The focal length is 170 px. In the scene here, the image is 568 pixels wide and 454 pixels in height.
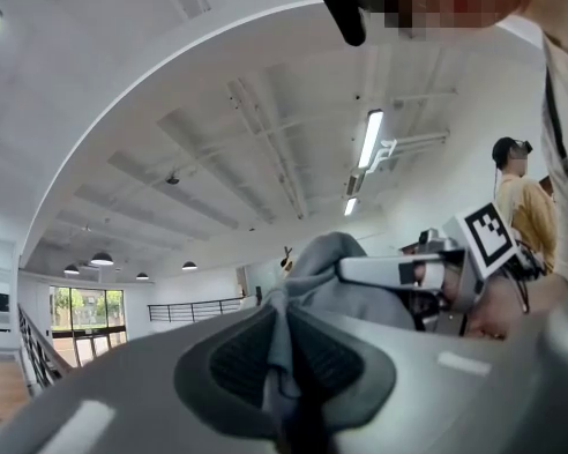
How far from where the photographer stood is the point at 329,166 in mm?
3689

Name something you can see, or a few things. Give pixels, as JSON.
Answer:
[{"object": "fabric", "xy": [278, 370]}]

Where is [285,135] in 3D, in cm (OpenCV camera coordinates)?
(3.7, -149.1, 263.4)

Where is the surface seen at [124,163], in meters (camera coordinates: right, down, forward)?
(-2.911, -1.138, 2.358)

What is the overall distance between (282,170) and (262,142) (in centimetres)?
82.3

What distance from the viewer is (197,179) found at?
3.488m

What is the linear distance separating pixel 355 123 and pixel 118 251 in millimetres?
7792

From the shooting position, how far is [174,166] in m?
2.886

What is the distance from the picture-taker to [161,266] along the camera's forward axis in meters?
5.993

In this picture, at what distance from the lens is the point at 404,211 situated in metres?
4.258

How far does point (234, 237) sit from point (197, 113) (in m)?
4.743

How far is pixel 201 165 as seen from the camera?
2786 millimetres

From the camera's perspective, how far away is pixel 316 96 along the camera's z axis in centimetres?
201.8

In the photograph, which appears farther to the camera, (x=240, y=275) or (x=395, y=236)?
(x=240, y=275)

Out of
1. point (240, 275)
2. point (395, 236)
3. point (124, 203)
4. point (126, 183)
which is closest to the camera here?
point (126, 183)

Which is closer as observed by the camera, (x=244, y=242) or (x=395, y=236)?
(x=395, y=236)

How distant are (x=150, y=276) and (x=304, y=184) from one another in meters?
6.741

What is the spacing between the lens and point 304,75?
1.710 meters
